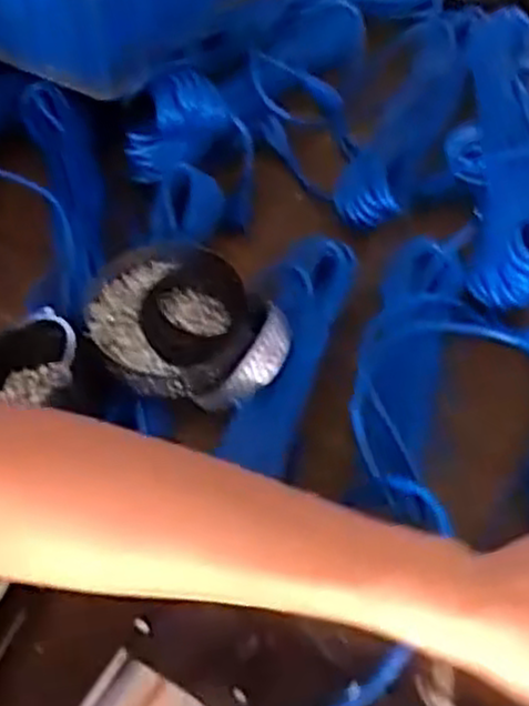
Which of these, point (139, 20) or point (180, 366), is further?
point (139, 20)

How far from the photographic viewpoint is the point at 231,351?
0.665 metres

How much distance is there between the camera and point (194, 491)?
0.367 m

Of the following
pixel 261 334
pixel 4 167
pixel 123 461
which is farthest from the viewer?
pixel 4 167

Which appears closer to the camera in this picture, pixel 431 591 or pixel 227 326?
pixel 431 591

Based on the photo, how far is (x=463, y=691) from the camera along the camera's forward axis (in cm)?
60.1

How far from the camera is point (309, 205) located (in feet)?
2.852

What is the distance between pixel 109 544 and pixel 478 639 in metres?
0.175

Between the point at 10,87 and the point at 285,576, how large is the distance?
69.3cm

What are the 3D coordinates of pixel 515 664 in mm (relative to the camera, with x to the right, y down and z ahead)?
(114, 143, 396)

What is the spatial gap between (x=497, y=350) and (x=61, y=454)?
1.573ft

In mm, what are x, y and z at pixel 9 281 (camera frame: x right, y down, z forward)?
(-247, -70, 790)

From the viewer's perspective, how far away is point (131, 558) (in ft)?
1.171

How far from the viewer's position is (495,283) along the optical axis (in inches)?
29.62

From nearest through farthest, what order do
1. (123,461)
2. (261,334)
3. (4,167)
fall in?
(123,461) → (261,334) → (4,167)

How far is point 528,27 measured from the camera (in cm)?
88.4

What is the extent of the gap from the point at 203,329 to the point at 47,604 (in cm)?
25.1

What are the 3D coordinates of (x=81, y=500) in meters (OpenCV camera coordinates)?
(-0.078, 0.061, 0.350)

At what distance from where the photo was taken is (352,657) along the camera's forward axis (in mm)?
544

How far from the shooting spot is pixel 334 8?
100.0 centimetres

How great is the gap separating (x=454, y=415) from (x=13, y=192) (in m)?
0.463

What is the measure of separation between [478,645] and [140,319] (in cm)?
39.9

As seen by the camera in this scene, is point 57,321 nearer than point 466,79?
Yes
